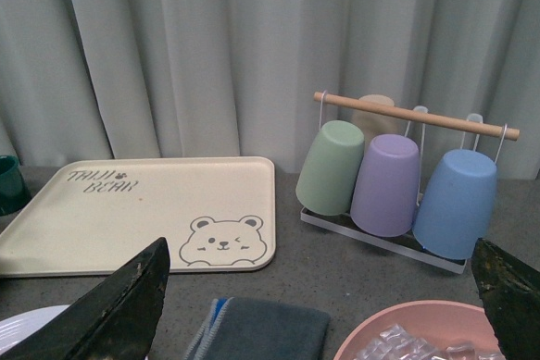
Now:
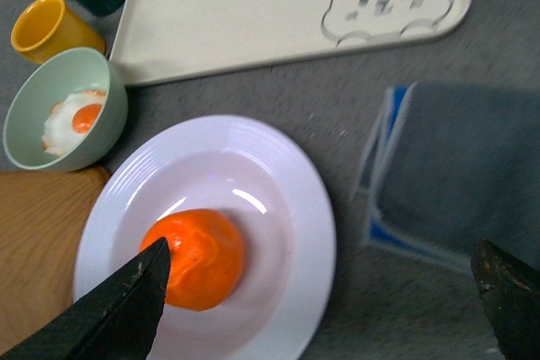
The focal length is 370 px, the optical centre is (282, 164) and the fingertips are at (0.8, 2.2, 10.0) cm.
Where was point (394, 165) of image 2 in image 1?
[208, 356]
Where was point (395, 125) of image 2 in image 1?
[214, 325]
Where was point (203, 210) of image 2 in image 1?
out of view
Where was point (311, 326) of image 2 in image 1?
out of view
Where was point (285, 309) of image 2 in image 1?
out of view
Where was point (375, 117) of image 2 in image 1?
[203, 320]
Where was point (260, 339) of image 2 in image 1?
out of view
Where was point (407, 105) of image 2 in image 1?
[224, 310]
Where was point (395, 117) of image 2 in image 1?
[215, 319]
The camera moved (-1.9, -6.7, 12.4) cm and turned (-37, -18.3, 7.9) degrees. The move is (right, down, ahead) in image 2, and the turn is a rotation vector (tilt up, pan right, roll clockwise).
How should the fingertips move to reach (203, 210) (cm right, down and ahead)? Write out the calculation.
In image 1: out of view, so can't triangulate
Depth by eye ≈ 27.5 cm
Right of the camera = (x - centre x) * depth / focal length = (203 - 282) * 27.5 / 370 = -5.9 cm
Down from the camera = (y - centre y) * depth / focal length = (210 - 164) * 27.5 / 370 = 3.4 cm
From the fingertips = (right, down, depth) - fingertips = (-5.9, 3.4, 27.5) - (0.8, 2.2, 10.0) = (-6.7, 1.2, 17.5) cm
Between the fingers? no
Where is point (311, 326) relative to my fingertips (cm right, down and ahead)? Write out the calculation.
In image 1: out of view, so can't triangulate
Depth by eye ≈ 22.9 cm
Right of the camera = (x - centre x) * depth / focal length = (311 - 282) * 22.9 / 370 = 1.8 cm
Down from the camera = (y - centre y) * depth / focal length = (326 - 164) * 22.9 / 370 = 10.0 cm
From the fingertips = (right, down, depth) - fingertips = (1.8, 10.0, 22.9) - (0.8, 2.2, 10.0) = (1.0, 7.8, 12.9) cm
Between the fingers? no
